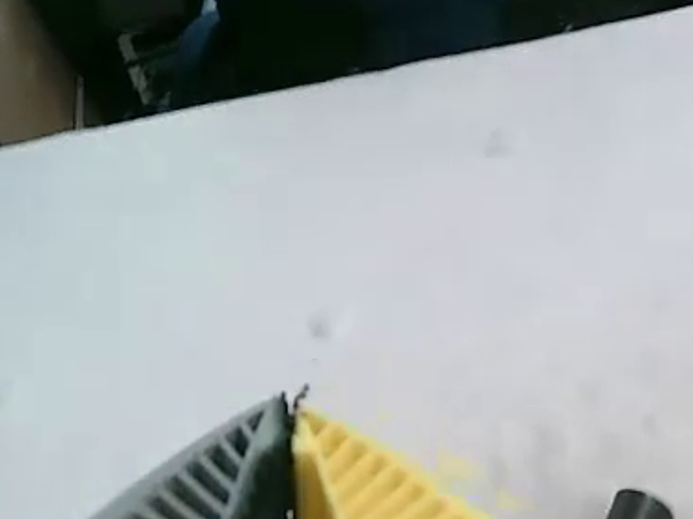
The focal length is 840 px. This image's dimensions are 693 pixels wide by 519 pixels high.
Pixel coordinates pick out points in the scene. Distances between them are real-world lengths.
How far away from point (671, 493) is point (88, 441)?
0.738 ft

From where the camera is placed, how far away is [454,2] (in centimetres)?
59.1

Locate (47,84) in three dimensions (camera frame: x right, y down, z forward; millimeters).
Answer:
(-681, -398, 1923)

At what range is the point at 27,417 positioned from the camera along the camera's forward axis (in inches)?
14.58

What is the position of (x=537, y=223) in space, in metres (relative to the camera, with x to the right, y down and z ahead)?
(0.087, -0.017, 0.385)

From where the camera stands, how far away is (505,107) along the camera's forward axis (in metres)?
0.467

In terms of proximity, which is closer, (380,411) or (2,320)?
(380,411)

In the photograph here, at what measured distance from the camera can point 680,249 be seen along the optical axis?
35.2cm

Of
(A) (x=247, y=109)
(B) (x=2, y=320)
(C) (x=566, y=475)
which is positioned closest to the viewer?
(C) (x=566, y=475)

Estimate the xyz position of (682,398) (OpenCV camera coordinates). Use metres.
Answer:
(0.118, 0.049, 0.296)

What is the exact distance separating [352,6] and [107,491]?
0.413 metres

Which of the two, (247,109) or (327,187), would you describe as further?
(247,109)

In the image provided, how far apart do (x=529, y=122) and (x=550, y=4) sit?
415mm

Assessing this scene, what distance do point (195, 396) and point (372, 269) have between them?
0.098 meters

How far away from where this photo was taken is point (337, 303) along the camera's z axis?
375mm

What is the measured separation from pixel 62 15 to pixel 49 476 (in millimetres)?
2019

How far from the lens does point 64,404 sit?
370mm

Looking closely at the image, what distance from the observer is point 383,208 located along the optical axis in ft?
1.382

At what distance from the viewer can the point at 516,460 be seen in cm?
29.4

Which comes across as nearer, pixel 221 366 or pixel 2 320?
pixel 221 366

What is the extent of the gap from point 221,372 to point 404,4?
0.340 m

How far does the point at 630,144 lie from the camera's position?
0.414 meters

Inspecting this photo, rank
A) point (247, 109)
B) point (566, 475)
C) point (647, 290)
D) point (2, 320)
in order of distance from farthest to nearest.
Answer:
point (247, 109), point (2, 320), point (647, 290), point (566, 475)
